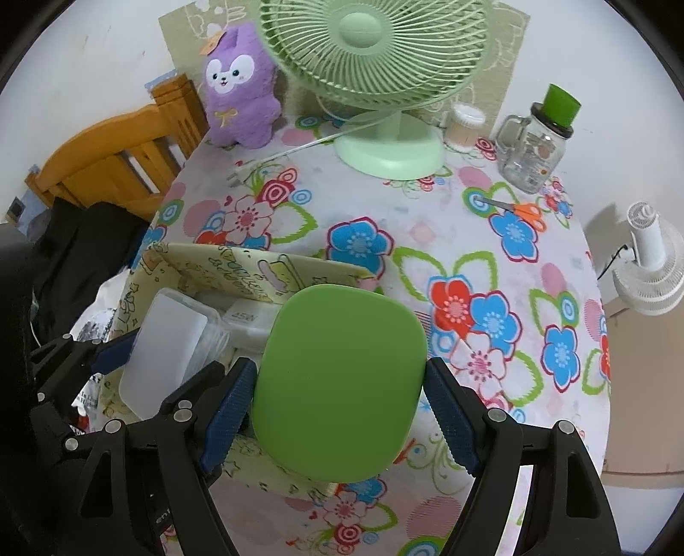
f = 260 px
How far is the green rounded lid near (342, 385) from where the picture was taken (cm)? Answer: Roughly 10.9 cm
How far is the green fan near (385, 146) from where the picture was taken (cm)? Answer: Roughly 33.0 cm
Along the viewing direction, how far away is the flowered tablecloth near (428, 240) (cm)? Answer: Roughly 29.2 cm
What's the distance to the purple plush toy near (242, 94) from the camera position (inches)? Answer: Roughly 11.2 in
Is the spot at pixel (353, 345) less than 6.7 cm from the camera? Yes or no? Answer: No
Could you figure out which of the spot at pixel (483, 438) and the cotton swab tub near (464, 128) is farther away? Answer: The cotton swab tub near (464, 128)
